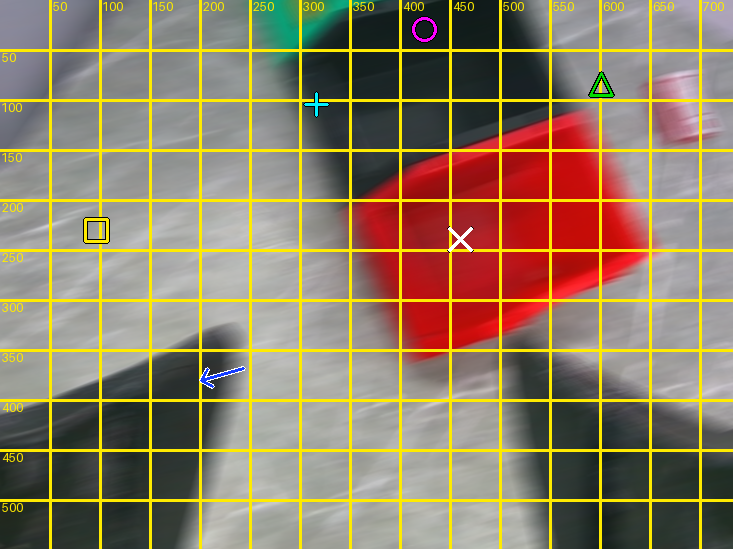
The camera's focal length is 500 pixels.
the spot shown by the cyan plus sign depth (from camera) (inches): 14.4
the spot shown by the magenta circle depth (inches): 15.0
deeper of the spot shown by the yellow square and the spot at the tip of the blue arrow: spot shown by the yellow square
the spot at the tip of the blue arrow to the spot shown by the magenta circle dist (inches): 13.6
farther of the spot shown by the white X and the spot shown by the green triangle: spot shown by the green triangle
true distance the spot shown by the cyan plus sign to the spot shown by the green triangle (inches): 11.4
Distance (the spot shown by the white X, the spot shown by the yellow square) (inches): 10.6
